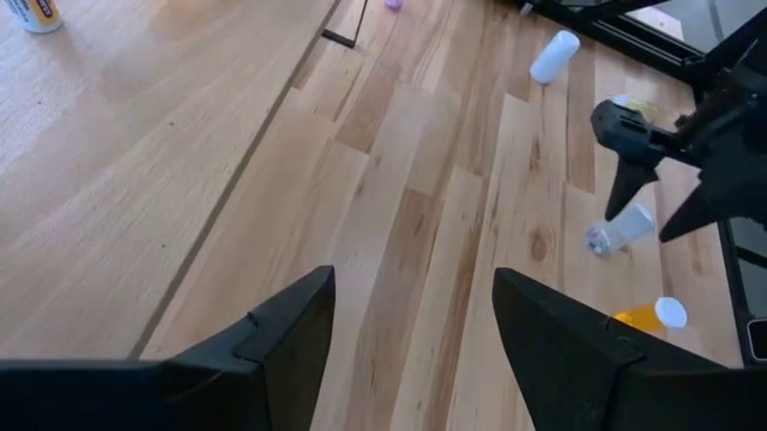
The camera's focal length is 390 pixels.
What lateral and vertical jog brings the TCP onto the line toward the small yellow bottle seen at (659, 315), in cm? A rough figure will do. Tell me briefly. I'd say 23 cm to the right and 14 cm down.
Looking down the gripper's axis, how far ahead of the tips is the small yellow bottle seen at (659, 315), in cm? A rough figure will do. Tell me briefly. About 19 cm.
